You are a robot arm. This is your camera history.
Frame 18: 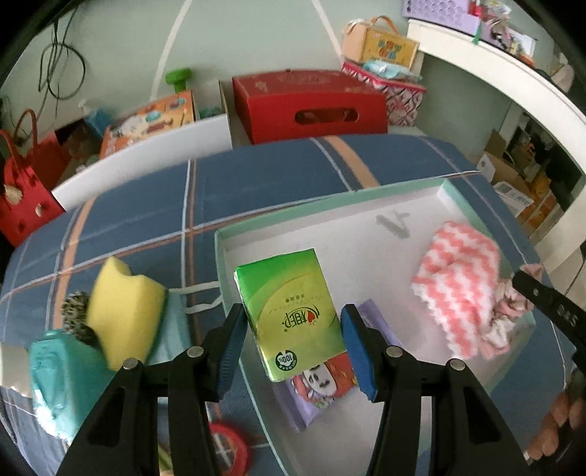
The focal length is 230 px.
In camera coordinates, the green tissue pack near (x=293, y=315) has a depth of 11.0cm.
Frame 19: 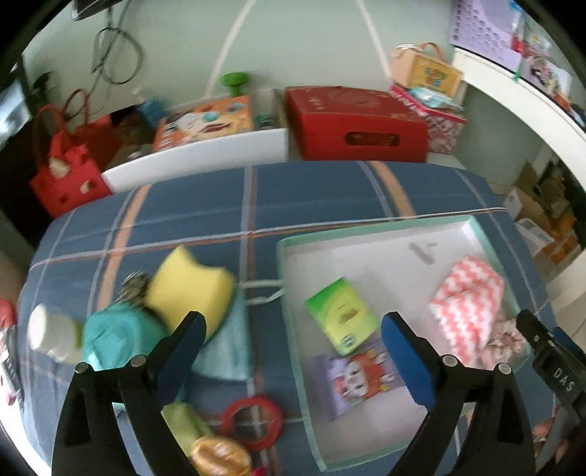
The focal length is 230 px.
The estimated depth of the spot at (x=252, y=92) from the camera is 52.6cm.
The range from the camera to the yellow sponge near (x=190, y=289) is 17.9cm.
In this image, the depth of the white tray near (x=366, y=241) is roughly 26.1cm.
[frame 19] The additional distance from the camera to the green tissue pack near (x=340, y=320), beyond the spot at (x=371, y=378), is 3.1cm.
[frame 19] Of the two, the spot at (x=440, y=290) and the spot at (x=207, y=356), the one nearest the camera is the spot at (x=207, y=356).
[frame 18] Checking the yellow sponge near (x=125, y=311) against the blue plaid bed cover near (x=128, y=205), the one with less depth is the yellow sponge.
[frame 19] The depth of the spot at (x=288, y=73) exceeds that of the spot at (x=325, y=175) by 15.4cm.
